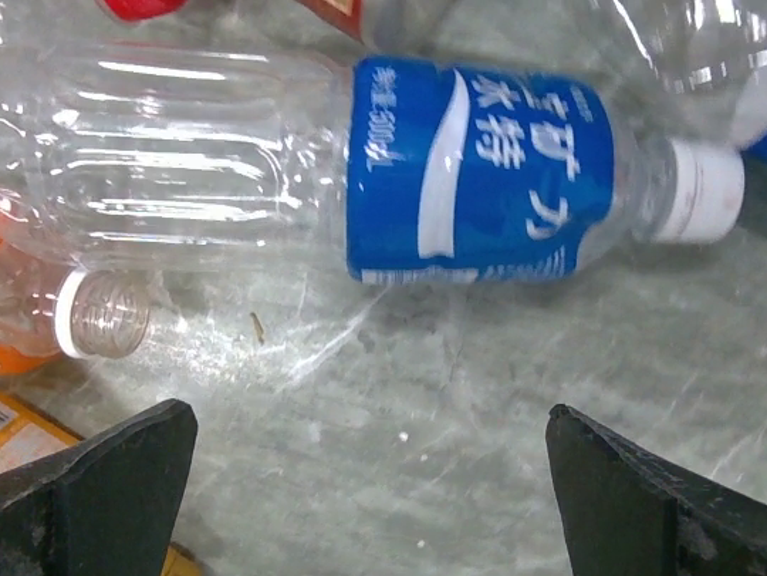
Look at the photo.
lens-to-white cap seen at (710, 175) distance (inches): 6.9
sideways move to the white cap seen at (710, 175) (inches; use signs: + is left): -3.8
